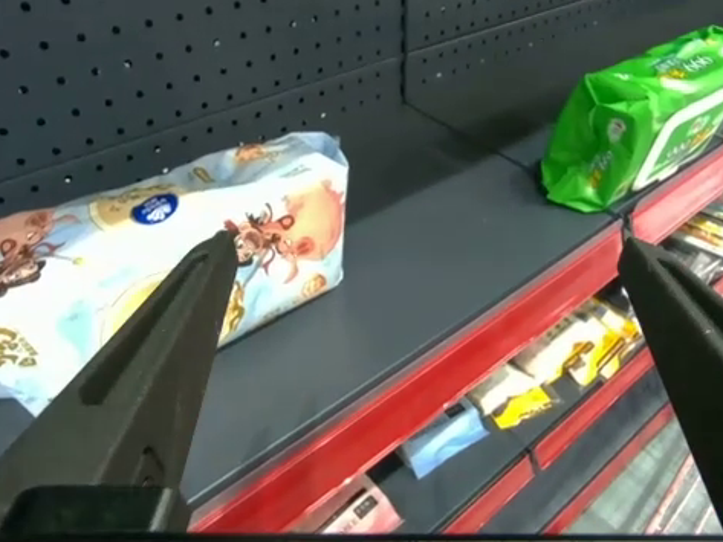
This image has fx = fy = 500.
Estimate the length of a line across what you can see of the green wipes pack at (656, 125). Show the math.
Real size ≈ 10.3 cm
Endpoints: (624, 61), (676, 166)
Apparent size = √((676 − 624)² + (166 − 61)²) = 117 px
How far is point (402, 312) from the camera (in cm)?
35.3
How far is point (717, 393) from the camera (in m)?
0.091
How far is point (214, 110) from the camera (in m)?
0.478
